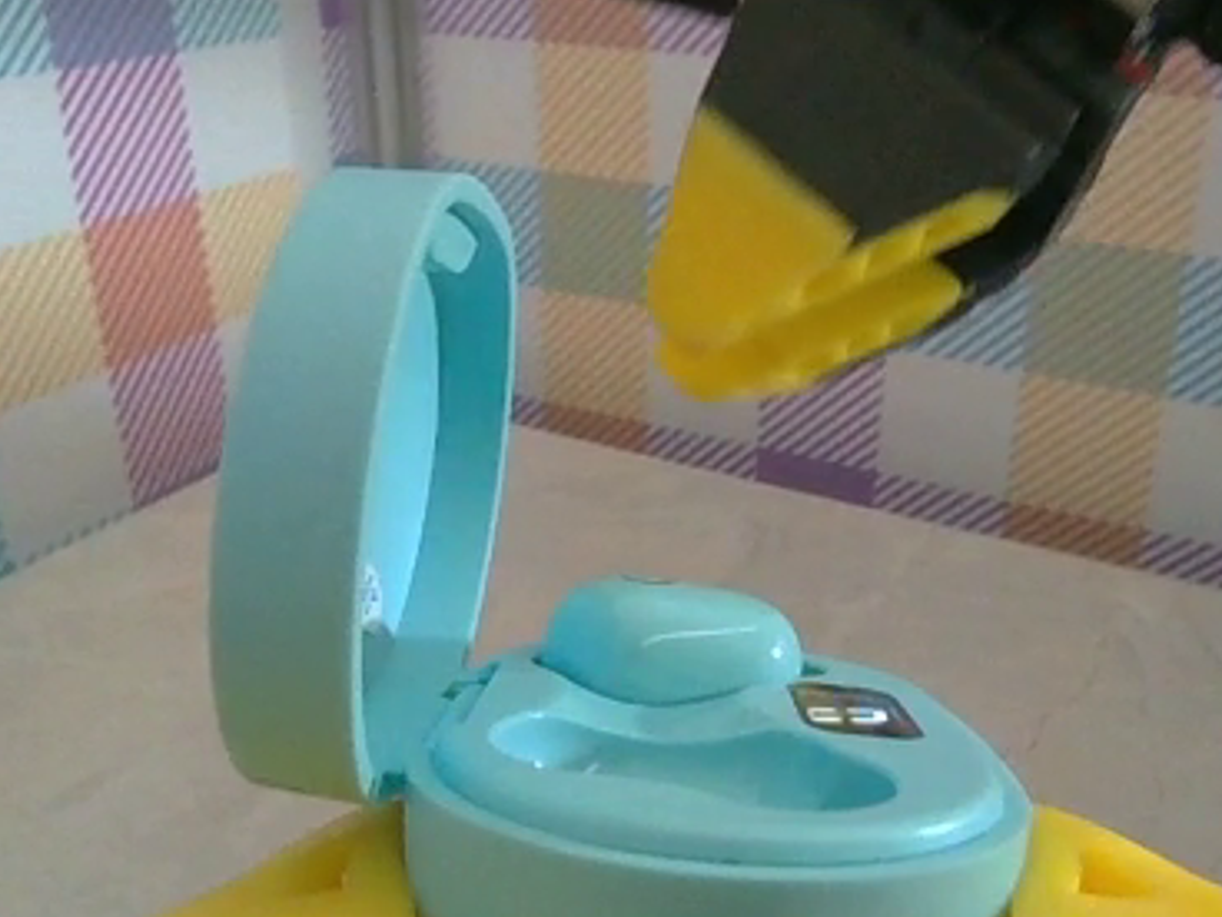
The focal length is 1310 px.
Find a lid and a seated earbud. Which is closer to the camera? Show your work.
Lid: at (347, 483), depth ~ 6.5 cm
Seated earbud: at (665, 646), depth ~ 9.3 cm
Comparison: 6.5 < 9.3
Closer to the camera: lid
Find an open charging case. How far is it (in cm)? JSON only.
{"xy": [712, 882], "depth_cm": 6.3}
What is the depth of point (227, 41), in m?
0.817
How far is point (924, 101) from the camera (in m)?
0.215
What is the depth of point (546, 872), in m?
0.065
